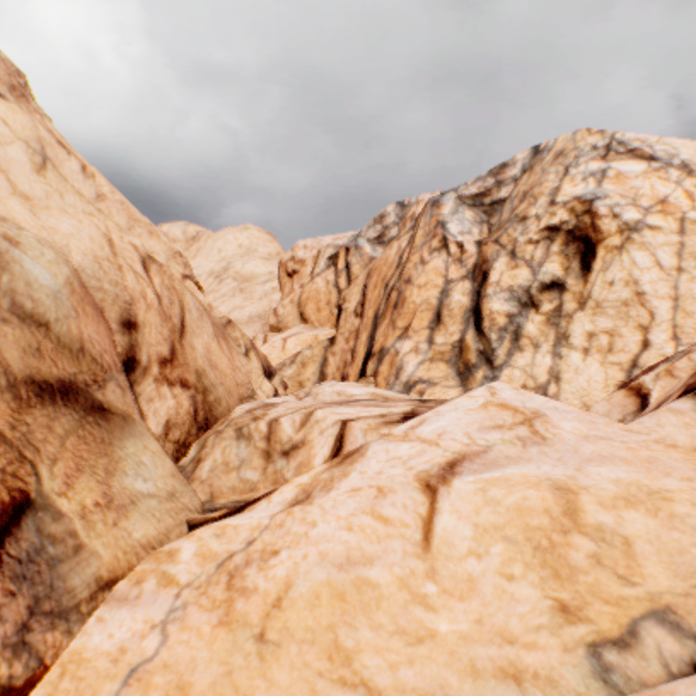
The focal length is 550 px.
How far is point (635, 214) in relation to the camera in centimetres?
1648

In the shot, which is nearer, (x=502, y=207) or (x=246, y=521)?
(x=246, y=521)

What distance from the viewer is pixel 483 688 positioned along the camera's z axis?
14.0ft

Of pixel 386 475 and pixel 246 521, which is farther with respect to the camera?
pixel 246 521

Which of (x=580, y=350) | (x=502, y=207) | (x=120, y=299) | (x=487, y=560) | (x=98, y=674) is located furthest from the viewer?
(x=502, y=207)

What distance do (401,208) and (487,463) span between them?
3487cm

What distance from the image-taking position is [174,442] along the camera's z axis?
35.3 ft

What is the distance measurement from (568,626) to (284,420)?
5.42m

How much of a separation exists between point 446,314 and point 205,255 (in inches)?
1731

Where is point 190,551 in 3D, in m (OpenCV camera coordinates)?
(-1.83, 2.44, 6.57)

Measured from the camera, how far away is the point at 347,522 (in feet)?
18.6

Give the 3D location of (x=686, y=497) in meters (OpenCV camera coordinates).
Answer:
(3.42, 1.50, 5.02)

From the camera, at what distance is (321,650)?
4844 millimetres

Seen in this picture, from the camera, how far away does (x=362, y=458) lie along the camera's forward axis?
6.90m

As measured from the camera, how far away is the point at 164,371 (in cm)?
1088

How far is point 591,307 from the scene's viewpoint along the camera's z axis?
1651 cm

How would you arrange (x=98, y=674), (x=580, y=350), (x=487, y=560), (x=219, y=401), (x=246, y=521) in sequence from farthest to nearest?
(x=580, y=350) > (x=219, y=401) > (x=246, y=521) > (x=98, y=674) > (x=487, y=560)

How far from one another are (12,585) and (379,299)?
20.8 m

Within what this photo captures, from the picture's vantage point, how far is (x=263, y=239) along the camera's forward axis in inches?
2301

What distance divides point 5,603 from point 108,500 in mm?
1772

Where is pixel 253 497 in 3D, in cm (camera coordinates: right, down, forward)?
(-137, 225, 821)

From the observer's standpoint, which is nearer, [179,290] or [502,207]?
[179,290]

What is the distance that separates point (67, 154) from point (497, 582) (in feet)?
43.7
